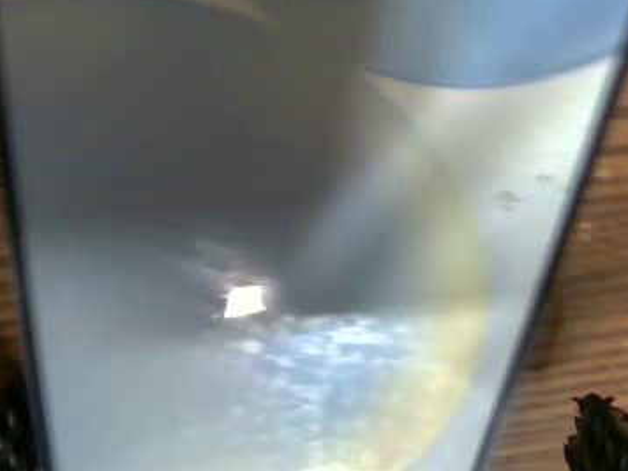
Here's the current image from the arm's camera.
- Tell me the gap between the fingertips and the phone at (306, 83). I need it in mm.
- 57 millimetres
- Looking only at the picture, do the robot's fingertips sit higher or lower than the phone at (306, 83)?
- lower
